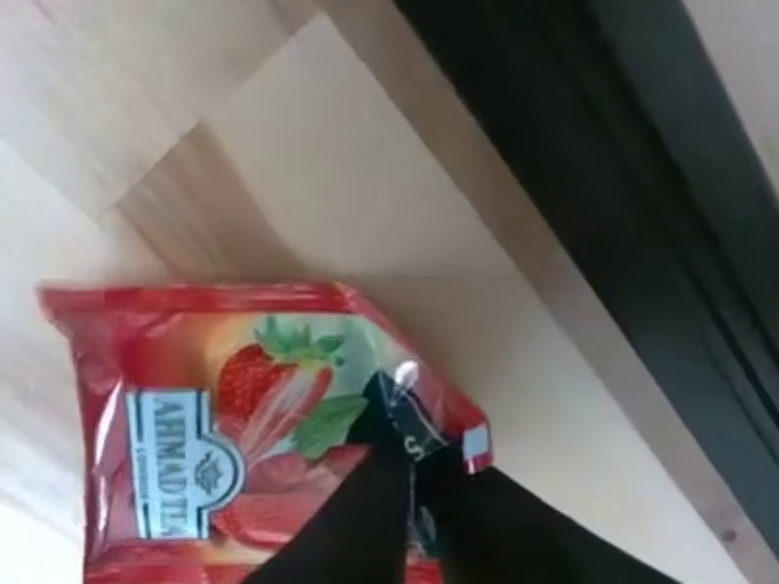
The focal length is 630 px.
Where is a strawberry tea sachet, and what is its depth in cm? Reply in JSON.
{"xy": [242, 378], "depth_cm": 9.8}
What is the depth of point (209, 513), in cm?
10.9
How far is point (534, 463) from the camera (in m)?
0.11
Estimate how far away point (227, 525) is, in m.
0.11
